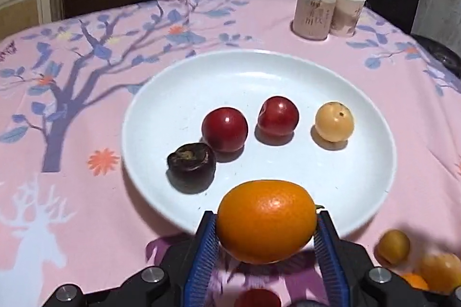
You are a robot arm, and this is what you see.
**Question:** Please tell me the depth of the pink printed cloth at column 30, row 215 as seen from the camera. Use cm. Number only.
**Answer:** 19.6

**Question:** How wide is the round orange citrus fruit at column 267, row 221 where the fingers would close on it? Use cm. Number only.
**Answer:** 3.9

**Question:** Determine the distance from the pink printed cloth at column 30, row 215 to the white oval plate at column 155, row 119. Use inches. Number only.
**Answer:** 6.1

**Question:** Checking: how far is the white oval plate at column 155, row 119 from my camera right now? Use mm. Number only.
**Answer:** 272

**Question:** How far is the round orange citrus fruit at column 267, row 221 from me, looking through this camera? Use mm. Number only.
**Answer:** 103

